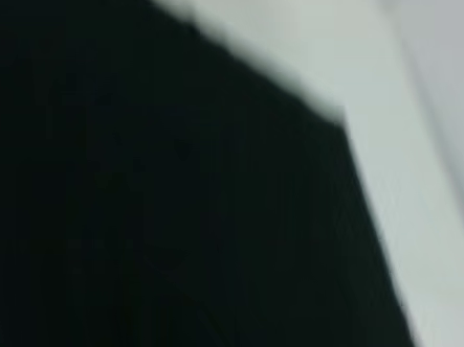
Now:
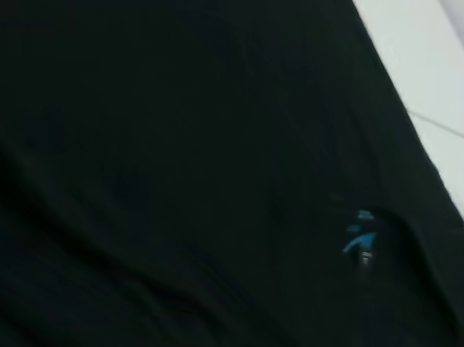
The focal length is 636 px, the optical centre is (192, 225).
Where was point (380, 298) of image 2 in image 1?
out of view
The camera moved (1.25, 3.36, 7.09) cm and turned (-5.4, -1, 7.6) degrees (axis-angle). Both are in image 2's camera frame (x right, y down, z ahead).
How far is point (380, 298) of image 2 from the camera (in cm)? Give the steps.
Same point in image 1: out of view, so can't triangulate
Depth by eye ≈ 38.5 cm
